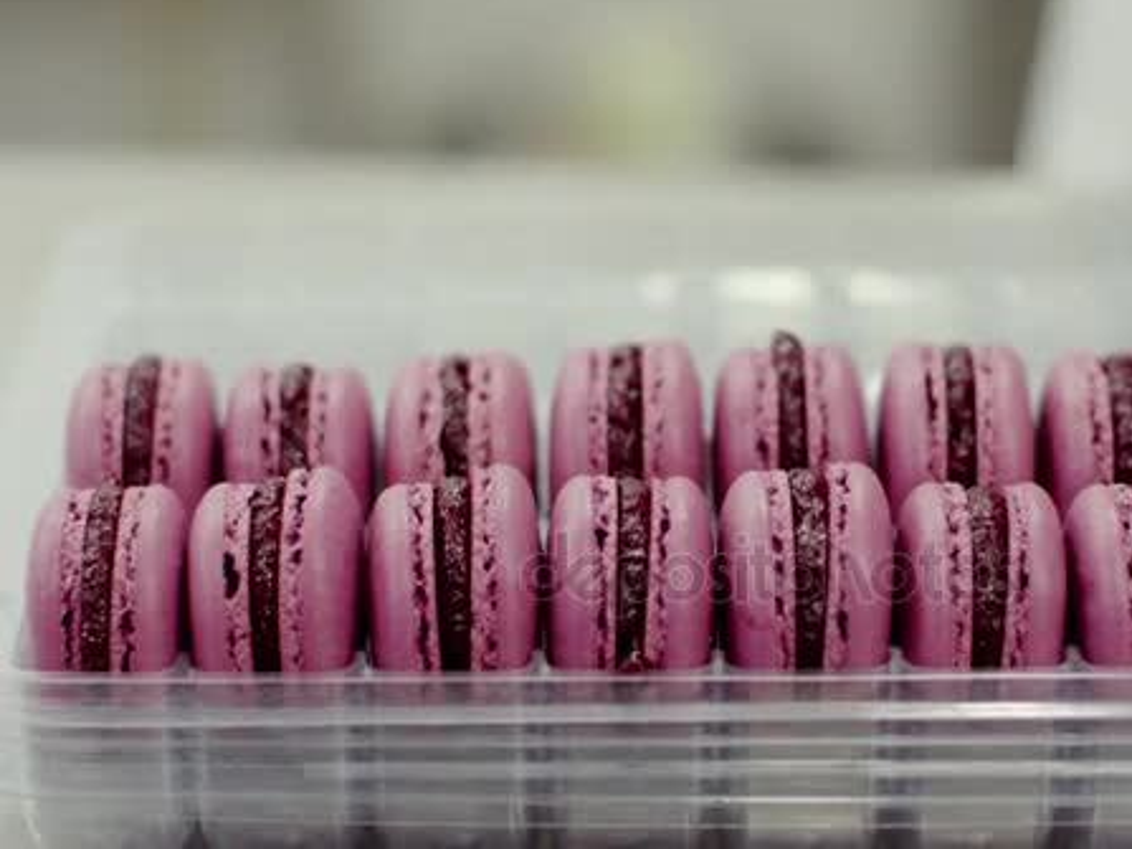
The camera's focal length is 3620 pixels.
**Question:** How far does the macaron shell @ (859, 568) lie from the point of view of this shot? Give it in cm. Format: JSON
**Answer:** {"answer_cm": 62.0}

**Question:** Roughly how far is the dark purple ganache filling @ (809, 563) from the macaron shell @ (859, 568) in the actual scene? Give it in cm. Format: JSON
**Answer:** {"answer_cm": 0.9}

